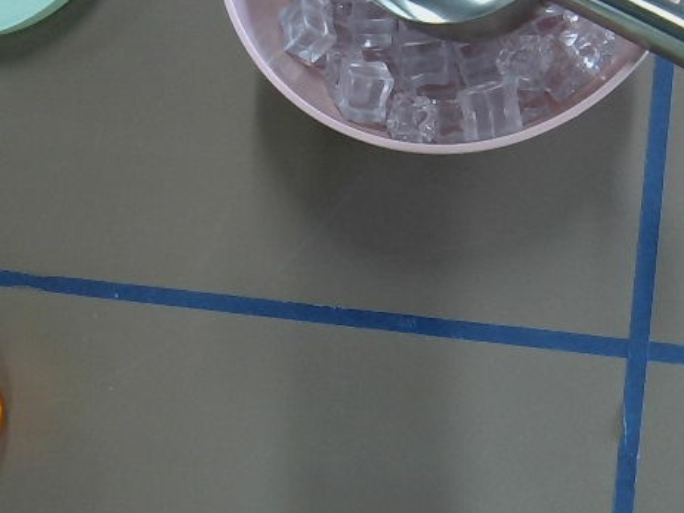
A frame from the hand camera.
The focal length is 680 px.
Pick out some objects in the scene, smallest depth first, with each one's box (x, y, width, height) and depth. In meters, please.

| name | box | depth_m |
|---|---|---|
| clear ice cube | [544, 52, 51, 50] | 0.309 |
| clear ice cube | [560, 18, 59, 56] | 0.309 |
| clear ice cube | [517, 78, 34, 48] | 0.313 |
| clear ice cube | [495, 34, 59, 52] | 0.314 |
| clear ice cube | [456, 78, 67, 62] | 0.316 |
| clear ice cube | [526, 4, 41, 33] | 0.316 |
| clear ice cube | [451, 38, 51, 49] | 0.319 |
| clear ice cube | [431, 98, 34, 45] | 0.322 |
| clear ice cube | [386, 92, 51, 51] | 0.322 |
| clear ice cube | [394, 25, 58, 65] | 0.328 |
| clear ice cube | [335, 58, 59, 66] | 0.330 |
| clear ice cube | [324, 44, 36, 62] | 0.333 |

